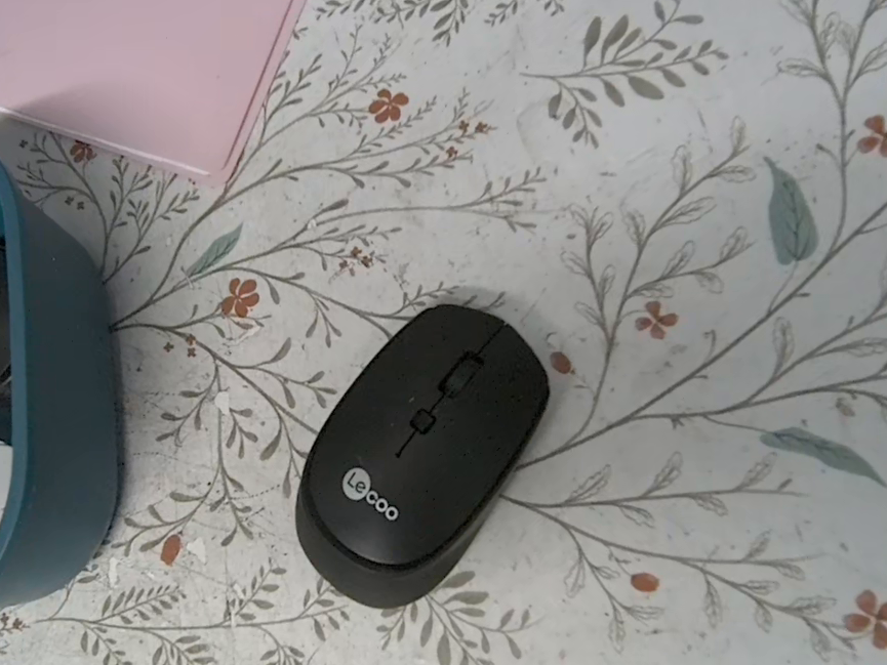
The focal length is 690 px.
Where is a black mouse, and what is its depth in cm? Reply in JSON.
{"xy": [428, 432], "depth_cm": 21.4}
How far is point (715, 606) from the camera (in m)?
0.211
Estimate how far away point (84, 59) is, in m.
0.307
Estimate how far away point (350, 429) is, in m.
0.221
